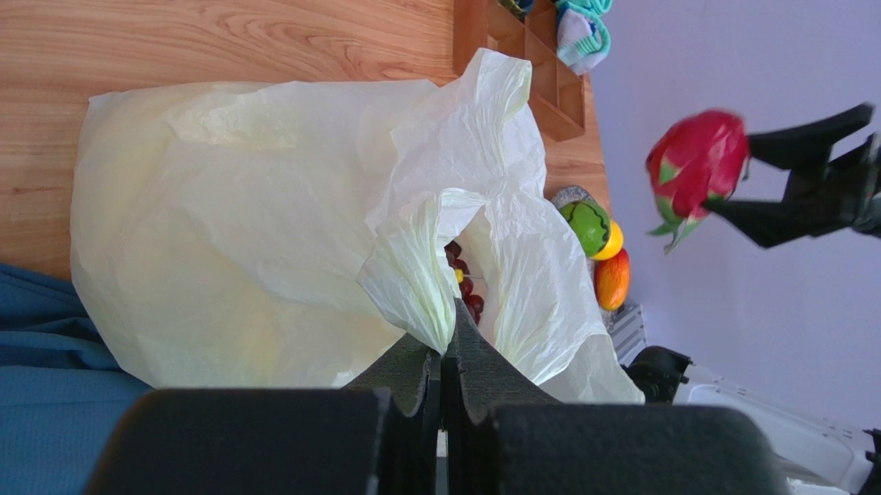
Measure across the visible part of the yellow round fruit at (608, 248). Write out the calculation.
Physical span: about 5.7 cm
Endpoints: (601, 260), (620, 228)
Span in the image = sqrt((620 - 601)^2 + (260 - 228)^2) = 37 px
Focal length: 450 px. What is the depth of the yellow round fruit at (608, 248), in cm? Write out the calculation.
Distance = focal length * physical span / span in the image = 450 * 5.7 / 37 = 69.3 cm
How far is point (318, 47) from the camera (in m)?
0.396
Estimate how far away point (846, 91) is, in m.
0.667
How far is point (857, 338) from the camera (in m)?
0.699
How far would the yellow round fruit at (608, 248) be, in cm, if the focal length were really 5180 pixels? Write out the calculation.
Distance = focal length * physical span / span in the image = 5180 * 5.7 / 37 = 798.0 cm
